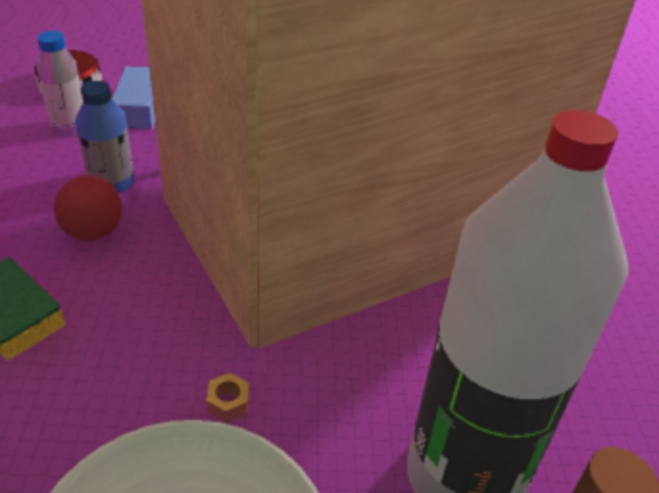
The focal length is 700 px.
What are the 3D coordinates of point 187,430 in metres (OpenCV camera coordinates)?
(-0.102, 0.132, 0.508)

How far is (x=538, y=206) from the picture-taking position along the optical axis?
35.6 centimetres

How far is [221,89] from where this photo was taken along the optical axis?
49.3cm

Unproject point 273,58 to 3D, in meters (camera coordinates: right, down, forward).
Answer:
(-0.035, -0.120, 0.441)

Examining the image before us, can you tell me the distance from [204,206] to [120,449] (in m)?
0.225

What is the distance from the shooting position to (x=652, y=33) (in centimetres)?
115.3

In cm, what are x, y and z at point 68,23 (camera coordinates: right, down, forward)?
(-41.3, -35.2, 107.5)

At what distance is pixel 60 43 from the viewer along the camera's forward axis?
0.776 m

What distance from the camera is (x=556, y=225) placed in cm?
35.4

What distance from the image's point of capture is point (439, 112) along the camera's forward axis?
0.550m

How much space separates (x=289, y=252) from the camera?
565mm

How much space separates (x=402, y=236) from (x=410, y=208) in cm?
3.2

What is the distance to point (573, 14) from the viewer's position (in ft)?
1.829

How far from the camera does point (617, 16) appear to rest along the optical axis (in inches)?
23.08
